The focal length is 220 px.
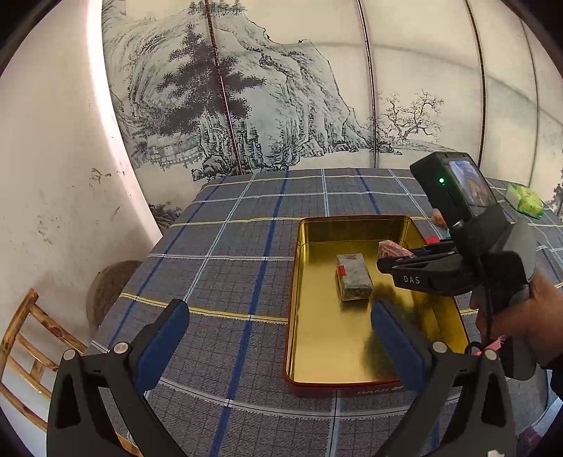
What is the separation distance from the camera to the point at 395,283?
0.554ft

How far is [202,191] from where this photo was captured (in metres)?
0.632

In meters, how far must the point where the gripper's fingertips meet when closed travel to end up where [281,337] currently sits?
0.125

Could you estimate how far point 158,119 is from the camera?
63.6 cm

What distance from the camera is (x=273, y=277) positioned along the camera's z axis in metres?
0.306

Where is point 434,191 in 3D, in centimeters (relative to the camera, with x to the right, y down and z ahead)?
(11.2, -3.5, 12.5)

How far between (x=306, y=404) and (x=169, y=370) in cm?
16.2

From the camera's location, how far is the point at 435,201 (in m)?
0.126

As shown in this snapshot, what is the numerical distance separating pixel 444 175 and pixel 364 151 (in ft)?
2.192

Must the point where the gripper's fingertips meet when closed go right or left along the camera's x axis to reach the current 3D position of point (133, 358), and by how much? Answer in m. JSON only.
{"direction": "left", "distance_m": 0.054}

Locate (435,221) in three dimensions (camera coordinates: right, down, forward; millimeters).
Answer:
(306, -35, 346)

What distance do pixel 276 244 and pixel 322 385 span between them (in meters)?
0.252

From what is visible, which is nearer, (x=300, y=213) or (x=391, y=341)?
(x=391, y=341)

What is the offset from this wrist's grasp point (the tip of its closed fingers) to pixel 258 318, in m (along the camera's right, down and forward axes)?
(-0.026, 0.063, 0.123)

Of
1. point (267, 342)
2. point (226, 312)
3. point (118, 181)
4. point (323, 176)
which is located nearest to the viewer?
point (267, 342)

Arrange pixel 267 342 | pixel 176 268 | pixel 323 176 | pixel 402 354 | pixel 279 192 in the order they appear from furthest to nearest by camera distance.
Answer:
pixel 323 176
pixel 279 192
pixel 176 268
pixel 267 342
pixel 402 354

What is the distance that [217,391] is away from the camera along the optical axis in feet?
0.590

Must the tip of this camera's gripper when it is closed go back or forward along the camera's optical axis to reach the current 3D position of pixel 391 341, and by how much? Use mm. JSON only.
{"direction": "back", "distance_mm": 49}

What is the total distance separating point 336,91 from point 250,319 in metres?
0.704

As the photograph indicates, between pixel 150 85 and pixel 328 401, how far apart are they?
98.0cm

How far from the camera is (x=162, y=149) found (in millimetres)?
716

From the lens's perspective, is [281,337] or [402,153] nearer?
[281,337]

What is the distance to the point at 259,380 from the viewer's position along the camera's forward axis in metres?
0.188

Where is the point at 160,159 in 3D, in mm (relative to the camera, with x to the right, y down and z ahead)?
(-488, -326, 743)

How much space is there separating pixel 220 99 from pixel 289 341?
2.426ft

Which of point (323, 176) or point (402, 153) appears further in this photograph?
point (402, 153)

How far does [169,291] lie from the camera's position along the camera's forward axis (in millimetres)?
307
